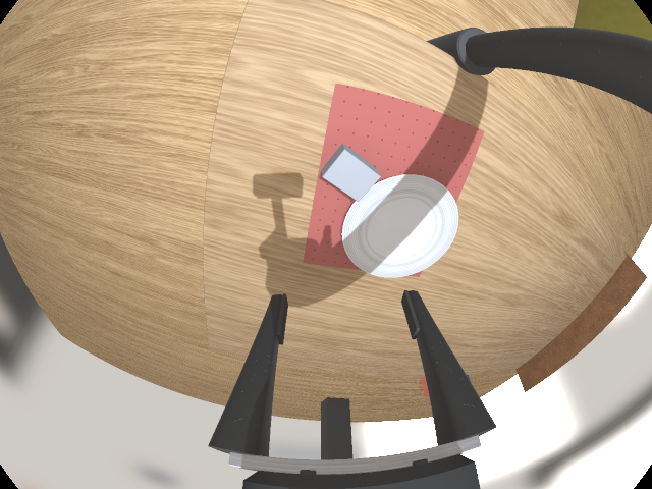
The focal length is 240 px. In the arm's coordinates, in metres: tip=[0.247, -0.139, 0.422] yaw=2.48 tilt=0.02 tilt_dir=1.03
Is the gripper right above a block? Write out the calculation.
Block: at (349, 172)
Where the gripper would land: (330, 150)
Error right in the image ≈ 0.029 m
Error up in the image ≈ -0.026 m
Image right, in the arm's axes = (cos(yaw), sin(yaw)) = (cos(2.48), sin(2.48)) = (-0.789, 0.614)
Image up, in the arm's axes = (-sin(yaw), cos(yaw)) = (-0.614, -0.789)
Move = error right * image right + error up * image up = 0.029 * (-0.789, 0.614) + (-0.026) * (-0.614, -0.789) = (-0.007, 0.038) m
Goal = tip + move = (0.247, -0.139) + (-0.007, 0.038) = (0.240, -0.101) m
Distance to move = sqrt((-0.007)^2 + 0.038^2) = 0.039 m
Lined up (within 0.02 m)? 0.039 >= 0.02, so no
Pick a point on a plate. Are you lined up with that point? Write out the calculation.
Plate: at (400, 226)
Where the gripper would land: (330, 150)
Error right in the image ≈ 0.144 m
Error up in the image ≈ -0.158 m
Image right, in the arm's axes = (cos(yaw), sin(yaw)) = (cos(2.48), sin(2.48)) = (-0.789, 0.614)
Image up, in the arm's axes = (-sin(yaw), cos(yaw)) = (-0.614, -0.789)
Move = error right * image right + error up * image up = 0.144 * (-0.789, 0.614) + (-0.158) * (-0.614, -0.789) = (-0.017, 0.213) m
Goal = tip + move = (0.247, -0.139) + (-0.017, 0.213) = (0.230, 0.074) m
Distance to move = sqrt((-0.017)^2 + 0.213^2) = 0.214 m
Lined up (within 0.02 m)? 0.214 >= 0.02, so no
